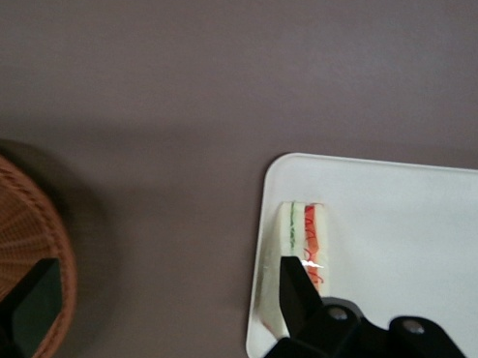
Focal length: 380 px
TCP to the sandwich at <299, 239> along tool axis - 23.0cm.
lateral correction for the sandwich at <299, 239> - Right.
